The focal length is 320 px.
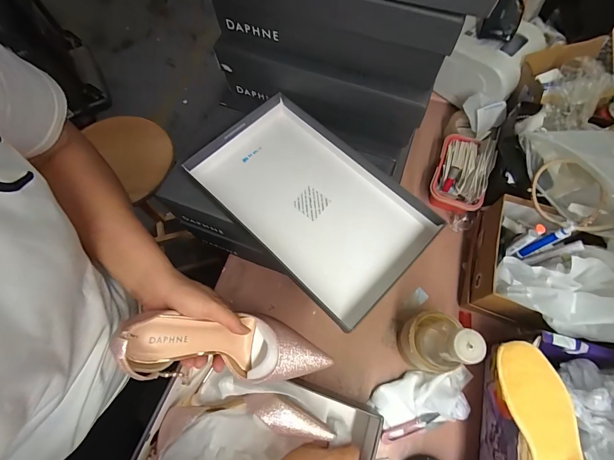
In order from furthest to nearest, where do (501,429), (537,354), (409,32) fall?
(501,429), (537,354), (409,32)

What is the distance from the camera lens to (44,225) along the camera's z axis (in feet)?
0.83

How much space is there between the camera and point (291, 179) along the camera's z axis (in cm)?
46.3

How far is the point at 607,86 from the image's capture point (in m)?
0.56

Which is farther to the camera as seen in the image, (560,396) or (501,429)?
(501,429)

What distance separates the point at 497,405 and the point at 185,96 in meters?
1.72

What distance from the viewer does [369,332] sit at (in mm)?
553

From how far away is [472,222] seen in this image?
0.60 m

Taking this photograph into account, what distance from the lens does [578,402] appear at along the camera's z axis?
1.244ft

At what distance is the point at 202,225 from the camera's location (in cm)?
51.7

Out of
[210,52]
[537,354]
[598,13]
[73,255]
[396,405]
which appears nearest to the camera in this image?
[73,255]

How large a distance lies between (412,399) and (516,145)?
1.518 ft

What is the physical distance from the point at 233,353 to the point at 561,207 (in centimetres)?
55.9

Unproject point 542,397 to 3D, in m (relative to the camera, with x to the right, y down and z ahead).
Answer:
(0.287, 0.204, 0.374)

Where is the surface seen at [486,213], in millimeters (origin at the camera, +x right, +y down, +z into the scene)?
(331, -30, 570)

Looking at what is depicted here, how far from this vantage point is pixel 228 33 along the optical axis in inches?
16.87

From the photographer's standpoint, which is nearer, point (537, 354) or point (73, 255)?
point (73, 255)

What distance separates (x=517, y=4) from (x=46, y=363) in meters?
0.89

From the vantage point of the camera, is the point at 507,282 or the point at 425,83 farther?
the point at 507,282

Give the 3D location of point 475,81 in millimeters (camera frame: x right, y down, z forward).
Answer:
(362, -318, 664)

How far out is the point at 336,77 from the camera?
0.41 meters

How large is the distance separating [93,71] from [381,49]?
1550mm

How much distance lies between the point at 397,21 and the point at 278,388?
1.601 feet
